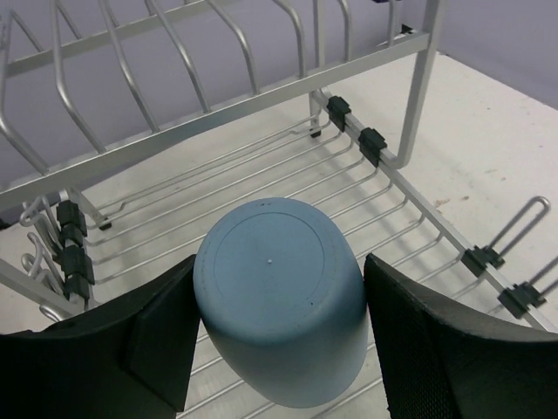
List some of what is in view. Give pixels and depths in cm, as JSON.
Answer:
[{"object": "side rail", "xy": [218, 109], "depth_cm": 18.5}, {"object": "blue cup", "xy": [275, 279], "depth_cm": 10.6}]

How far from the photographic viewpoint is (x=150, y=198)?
0.438 metres

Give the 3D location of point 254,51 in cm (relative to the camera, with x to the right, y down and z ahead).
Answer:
(-4.8, -24.8, 51.7)

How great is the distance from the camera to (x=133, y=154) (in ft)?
0.593

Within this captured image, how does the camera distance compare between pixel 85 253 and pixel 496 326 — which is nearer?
pixel 496 326

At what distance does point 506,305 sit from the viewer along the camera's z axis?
24.7cm

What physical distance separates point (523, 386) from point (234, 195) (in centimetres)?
39.0

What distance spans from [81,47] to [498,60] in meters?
0.553

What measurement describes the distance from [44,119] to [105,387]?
0.471m

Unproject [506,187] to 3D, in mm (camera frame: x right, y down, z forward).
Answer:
(249, -31, 383)

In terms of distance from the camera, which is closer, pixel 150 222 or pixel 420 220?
pixel 420 220

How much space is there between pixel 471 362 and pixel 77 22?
482 millimetres

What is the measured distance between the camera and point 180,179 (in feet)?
1.486

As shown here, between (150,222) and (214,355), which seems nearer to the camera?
(214,355)

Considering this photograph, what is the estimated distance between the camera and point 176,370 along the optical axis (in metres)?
0.107

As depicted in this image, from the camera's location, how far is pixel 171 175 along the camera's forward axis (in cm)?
45.9

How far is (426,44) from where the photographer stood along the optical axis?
0.695ft

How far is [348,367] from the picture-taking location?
0.430ft
